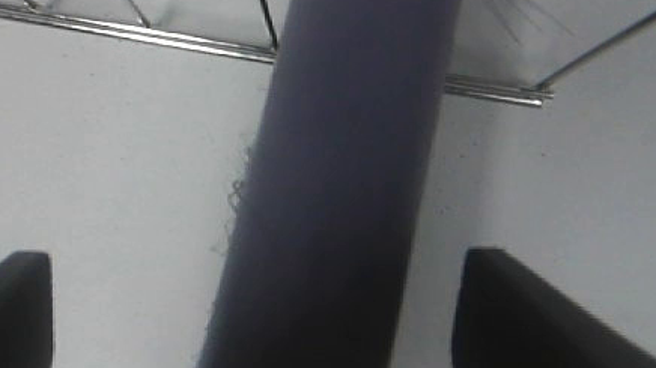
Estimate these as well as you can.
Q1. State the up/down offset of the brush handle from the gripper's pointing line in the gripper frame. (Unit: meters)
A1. Up by 0.023m

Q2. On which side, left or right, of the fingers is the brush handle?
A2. Right

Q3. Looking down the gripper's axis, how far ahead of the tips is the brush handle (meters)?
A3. 0.009m

